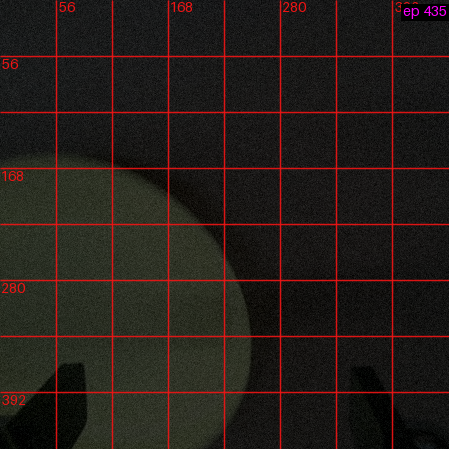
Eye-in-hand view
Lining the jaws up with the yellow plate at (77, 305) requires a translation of 8.3 cm left and 0.1 cm up.
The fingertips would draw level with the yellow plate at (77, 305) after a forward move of 7.9 cm.
